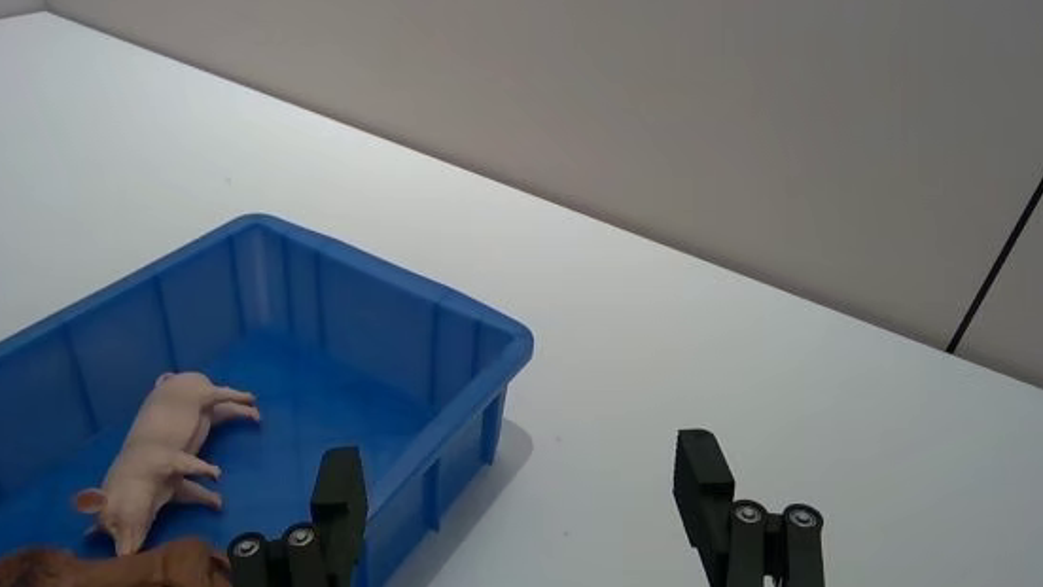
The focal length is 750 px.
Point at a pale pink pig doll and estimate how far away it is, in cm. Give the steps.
Pixel: (175, 419)
Opposite edges: (116, 545), (227, 389)
Apparent size = √((227 − 116)² + (545 − 389)²) = 191 px
Real size ≈ 8.2 cm
Distance from the camera = focal length × real size ÷ apparent size = 750 × 8.2 ÷ 191 = 32.2 cm
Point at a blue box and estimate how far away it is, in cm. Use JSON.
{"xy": [364, 355], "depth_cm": 40.1}
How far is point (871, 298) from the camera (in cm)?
50.1
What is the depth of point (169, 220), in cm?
52.2
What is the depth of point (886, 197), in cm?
46.8
